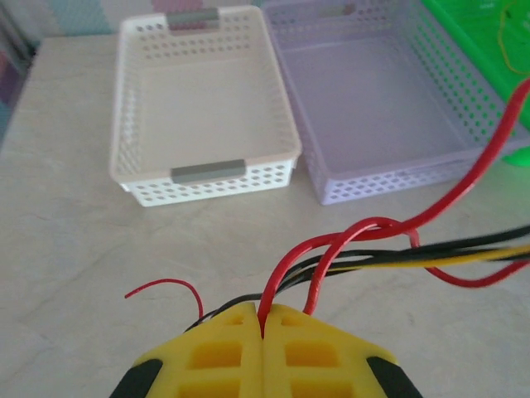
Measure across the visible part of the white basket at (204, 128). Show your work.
Physical size: about 20.6 cm
Opposite edges: (114, 115), (285, 91)
Size in pixels = sqrt((285 - 114)^2 + (115 - 91)^2) = 173 px
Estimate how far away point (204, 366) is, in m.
0.072
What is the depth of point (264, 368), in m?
0.061
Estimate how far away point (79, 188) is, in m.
0.428
